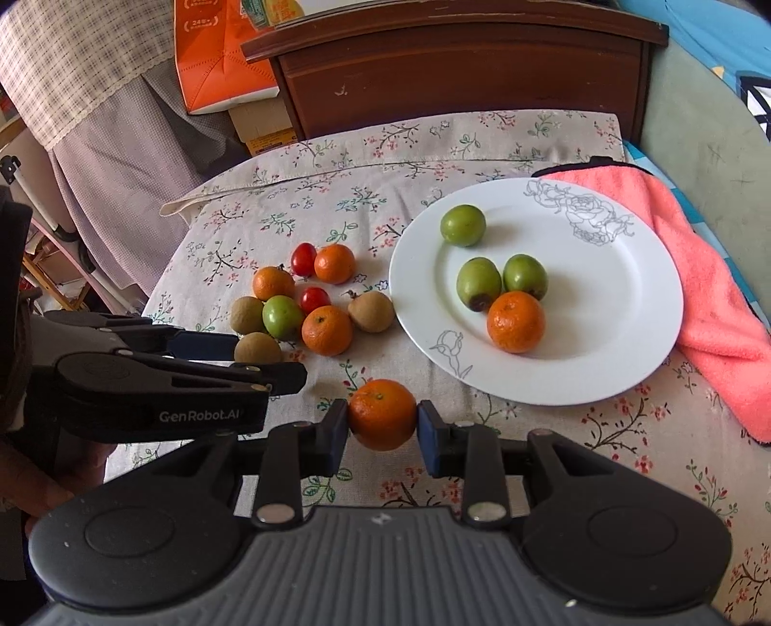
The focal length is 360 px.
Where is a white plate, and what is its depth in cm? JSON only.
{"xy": [611, 303], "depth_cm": 19.4}
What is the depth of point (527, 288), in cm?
19.2
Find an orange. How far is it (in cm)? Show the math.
Position in the image: (384, 409)
Edges: (382, 379), (382, 450)
Apparent span = 450 − 379 = 71 px
Physical span ≈ 2.8 cm
Depth = focal length × physical span / apparent span = 360 × 2.8 / 71 = 14.2 cm
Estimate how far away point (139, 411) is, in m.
0.099
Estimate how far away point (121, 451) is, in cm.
20.9
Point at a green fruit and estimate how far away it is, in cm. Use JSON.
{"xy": [477, 285], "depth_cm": 19.9}
